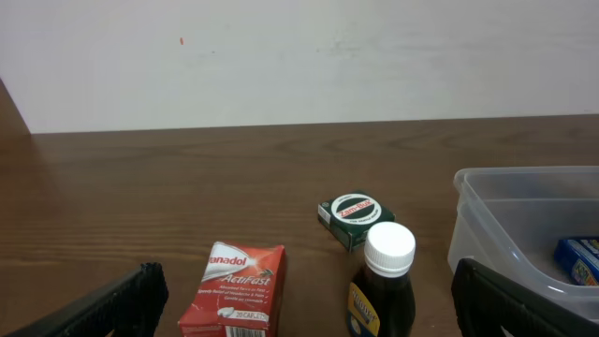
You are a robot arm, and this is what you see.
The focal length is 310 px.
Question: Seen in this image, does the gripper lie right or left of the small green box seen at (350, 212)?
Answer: left

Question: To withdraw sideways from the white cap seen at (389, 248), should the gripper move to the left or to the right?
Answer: left

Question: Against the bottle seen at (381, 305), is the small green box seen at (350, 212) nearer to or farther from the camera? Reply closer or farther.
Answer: farther

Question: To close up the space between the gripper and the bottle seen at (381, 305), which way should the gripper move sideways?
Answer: right

